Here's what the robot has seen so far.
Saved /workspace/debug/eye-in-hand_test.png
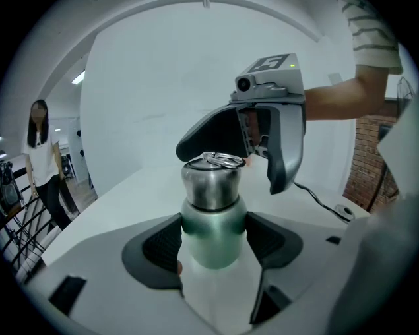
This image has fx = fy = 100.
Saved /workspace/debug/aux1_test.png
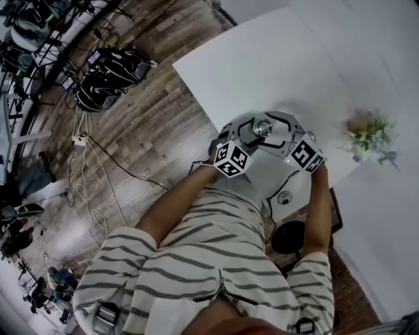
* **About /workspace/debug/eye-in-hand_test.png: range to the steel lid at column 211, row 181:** 7.8 cm
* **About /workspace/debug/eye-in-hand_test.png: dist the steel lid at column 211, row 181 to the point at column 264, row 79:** 13.1 cm
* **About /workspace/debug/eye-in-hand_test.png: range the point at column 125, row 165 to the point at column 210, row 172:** 72.4 cm
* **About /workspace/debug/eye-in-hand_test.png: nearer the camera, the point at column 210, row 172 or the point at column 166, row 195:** the point at column 210, row 172
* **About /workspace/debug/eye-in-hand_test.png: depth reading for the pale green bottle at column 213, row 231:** 8.6 cm
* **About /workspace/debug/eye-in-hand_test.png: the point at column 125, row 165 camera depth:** 54.4 cm
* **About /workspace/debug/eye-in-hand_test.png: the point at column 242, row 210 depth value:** 9.5 cm
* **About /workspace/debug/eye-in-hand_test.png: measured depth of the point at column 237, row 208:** 9.2 cm
